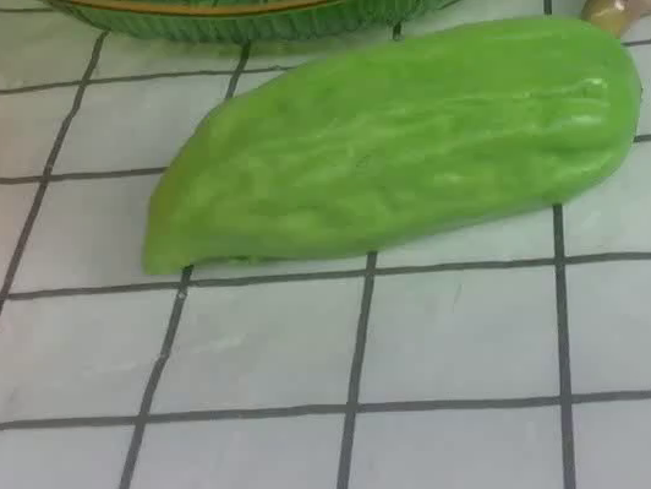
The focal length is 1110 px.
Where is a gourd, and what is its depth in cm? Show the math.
Position in the image: (395, 144)
Edge pixels: (150, 206), (639, 80)
Size in the image = sqrt((639 - 150)^2 + (206 - 80)^2) = 505 px
Actual size ≈ 12.3 cm
Distance from the camera = focal length * actual size / size in the image = 1110 * 12.3 / 505 = 27.0 cm
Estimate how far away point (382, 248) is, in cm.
28.2
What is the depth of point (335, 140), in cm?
25.7
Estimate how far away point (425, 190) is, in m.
0.260
